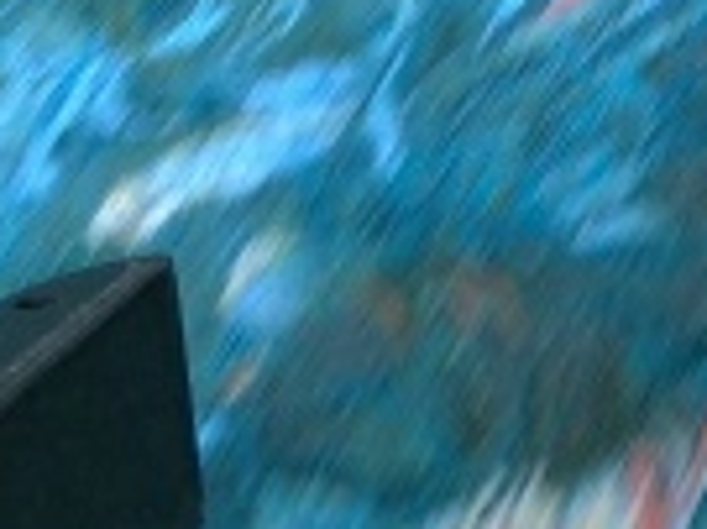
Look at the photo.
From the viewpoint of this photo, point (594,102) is 13.0 centimetres away.
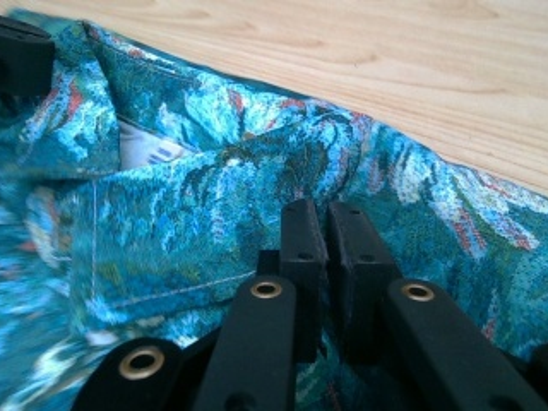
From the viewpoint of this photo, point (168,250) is 9.5 centimetres away.
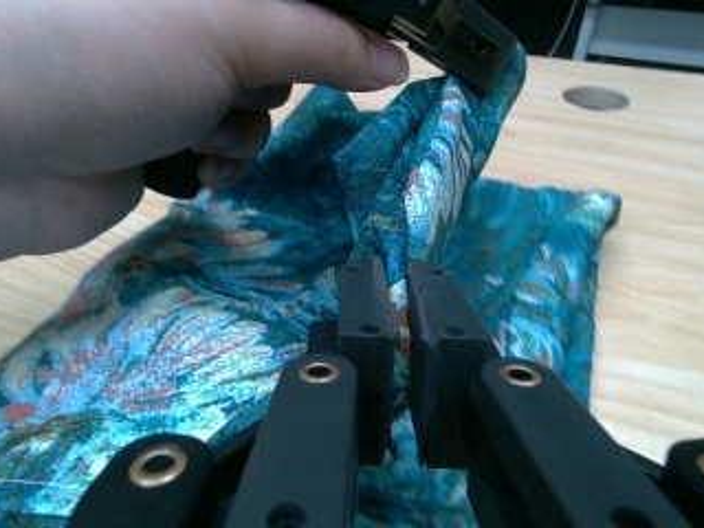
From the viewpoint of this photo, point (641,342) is 19.5 centimetres away.
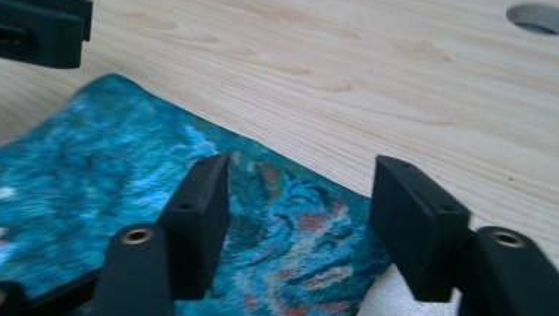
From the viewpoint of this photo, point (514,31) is 24.6 centimetres away.
